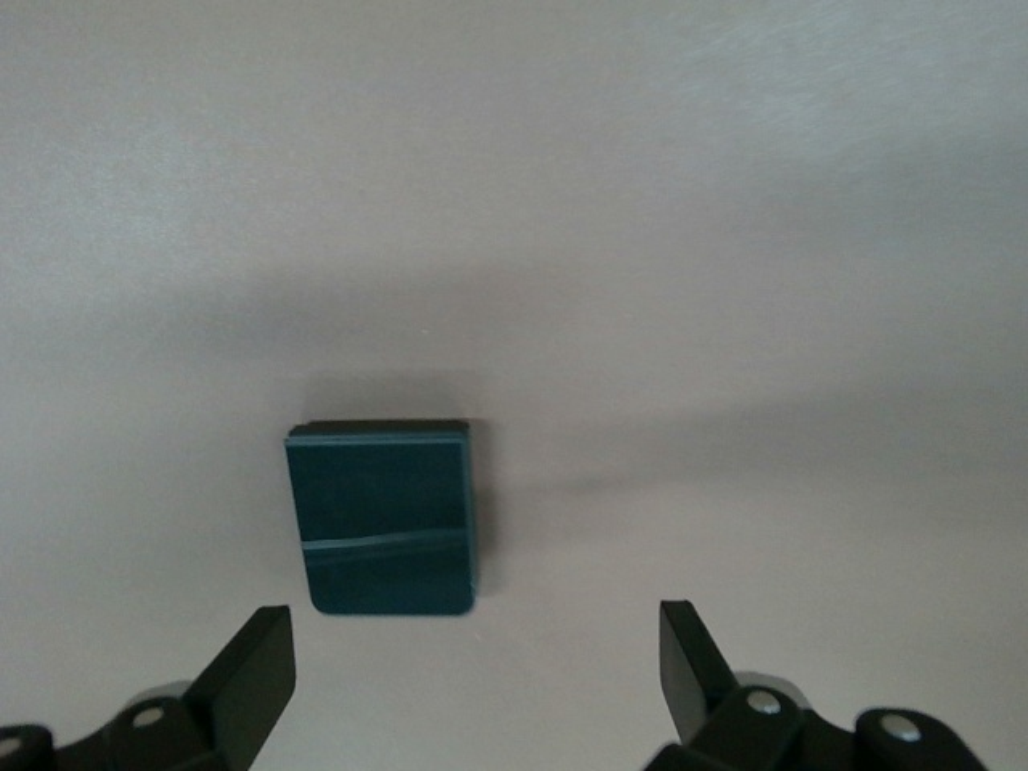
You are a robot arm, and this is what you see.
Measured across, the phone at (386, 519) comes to 6.9 cm.
